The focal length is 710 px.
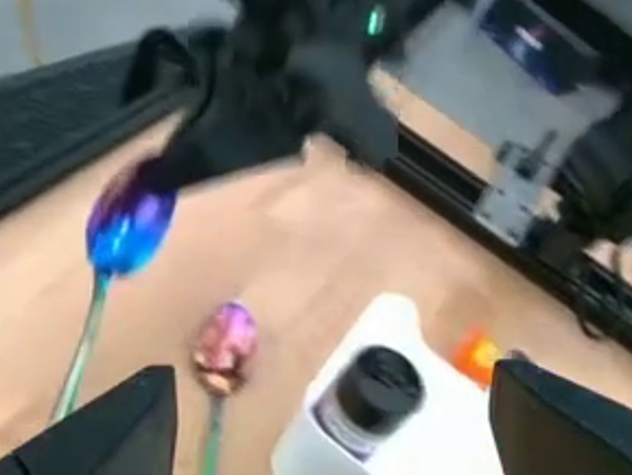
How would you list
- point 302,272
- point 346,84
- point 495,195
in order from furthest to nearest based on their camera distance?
point 495,195, point 302,272, point 346,84

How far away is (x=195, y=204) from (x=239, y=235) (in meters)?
0.045

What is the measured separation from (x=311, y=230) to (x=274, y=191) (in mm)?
51

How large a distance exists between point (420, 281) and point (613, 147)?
0.667 feet

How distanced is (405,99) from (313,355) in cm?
41.4

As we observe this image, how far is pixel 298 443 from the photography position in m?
0.410

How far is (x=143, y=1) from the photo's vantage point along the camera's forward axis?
95.15 inches

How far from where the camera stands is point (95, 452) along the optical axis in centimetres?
7.2

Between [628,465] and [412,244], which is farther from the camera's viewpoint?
[412,244]

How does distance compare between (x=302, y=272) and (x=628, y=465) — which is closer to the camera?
(x=628, y=465)

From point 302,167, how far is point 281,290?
0.162 m

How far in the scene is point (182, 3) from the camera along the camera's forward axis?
2517 mm

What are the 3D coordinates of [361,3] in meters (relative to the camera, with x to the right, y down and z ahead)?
(0.021, -0.113, 0.348)

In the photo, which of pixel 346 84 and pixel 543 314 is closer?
pixel 346 84

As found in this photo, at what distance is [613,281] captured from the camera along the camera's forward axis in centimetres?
73.2

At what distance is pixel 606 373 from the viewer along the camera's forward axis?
66.7 centimetres

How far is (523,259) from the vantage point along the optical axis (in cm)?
71.1

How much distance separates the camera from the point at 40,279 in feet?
1.541

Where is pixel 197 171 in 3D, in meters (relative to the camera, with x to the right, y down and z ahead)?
(-0.060, -0.033, 0.353)

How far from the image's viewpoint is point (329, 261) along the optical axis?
23.88 inches

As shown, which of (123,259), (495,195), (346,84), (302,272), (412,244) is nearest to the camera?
(346,84)

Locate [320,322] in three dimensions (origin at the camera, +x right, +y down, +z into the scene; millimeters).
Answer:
(2, 67, 555)

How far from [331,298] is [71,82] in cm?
66.1
